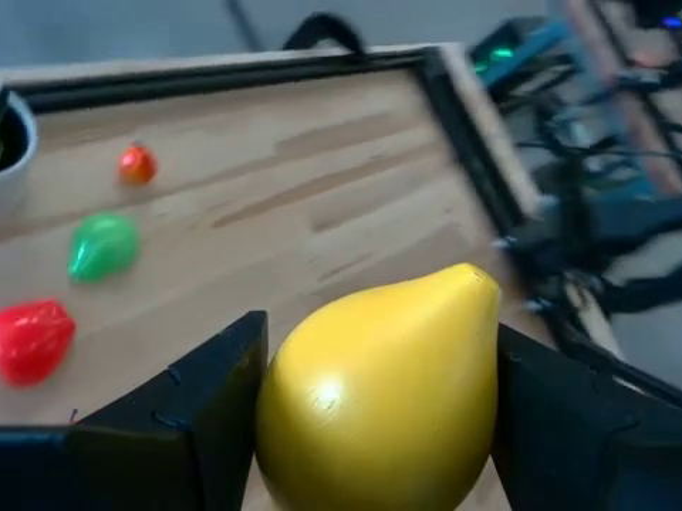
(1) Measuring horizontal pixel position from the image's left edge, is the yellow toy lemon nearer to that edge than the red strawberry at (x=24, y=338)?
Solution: no
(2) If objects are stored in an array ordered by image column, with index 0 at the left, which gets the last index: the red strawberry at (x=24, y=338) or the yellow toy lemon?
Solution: the yellow toy lemon
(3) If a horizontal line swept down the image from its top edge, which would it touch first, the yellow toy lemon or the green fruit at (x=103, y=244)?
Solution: the green fruit
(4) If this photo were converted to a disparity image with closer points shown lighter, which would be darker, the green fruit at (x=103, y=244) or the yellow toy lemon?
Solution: the green fruit
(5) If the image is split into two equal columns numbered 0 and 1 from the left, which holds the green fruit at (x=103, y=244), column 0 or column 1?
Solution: column 0
